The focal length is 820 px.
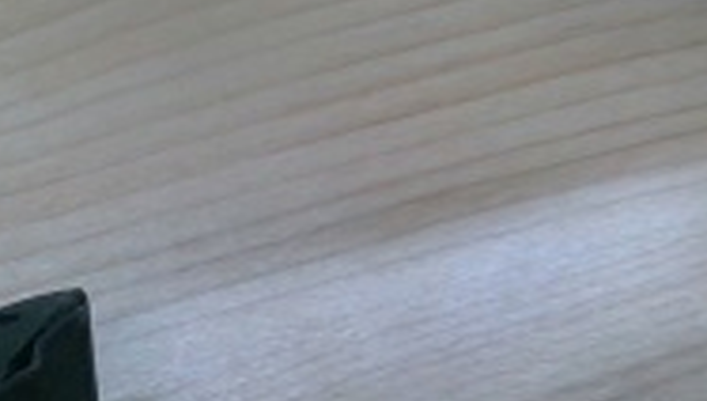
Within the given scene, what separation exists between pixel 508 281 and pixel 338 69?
4.5 centimetres

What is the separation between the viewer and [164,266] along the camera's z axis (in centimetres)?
11.5

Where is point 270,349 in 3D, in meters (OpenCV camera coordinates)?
(-0.011, 0.020, 0.108)

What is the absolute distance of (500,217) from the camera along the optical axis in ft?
0.398

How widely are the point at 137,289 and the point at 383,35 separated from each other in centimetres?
5.9

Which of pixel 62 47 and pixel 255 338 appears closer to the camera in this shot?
pixel 255 338

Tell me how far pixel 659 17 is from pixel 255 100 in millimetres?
71

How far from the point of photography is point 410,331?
11.1 cm

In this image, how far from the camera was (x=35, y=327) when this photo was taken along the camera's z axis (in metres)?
0.077

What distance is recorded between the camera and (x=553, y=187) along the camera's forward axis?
0.125m

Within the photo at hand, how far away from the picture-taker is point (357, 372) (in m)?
0.107

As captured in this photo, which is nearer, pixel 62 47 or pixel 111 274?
pixel 111 274

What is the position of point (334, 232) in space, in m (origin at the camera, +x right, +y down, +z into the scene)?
(-0.003, 0.005, 0.119)

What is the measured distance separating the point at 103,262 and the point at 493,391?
56mm

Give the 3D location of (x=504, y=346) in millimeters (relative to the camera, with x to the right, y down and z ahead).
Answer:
(20, 20, 110)

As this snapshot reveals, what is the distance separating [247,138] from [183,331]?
33 millimetres

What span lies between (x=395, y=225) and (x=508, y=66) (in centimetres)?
3.6

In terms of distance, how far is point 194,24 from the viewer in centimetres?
14.0

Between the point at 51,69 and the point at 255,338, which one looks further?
the point at 51,69

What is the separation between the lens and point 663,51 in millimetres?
140

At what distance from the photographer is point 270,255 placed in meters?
0.116
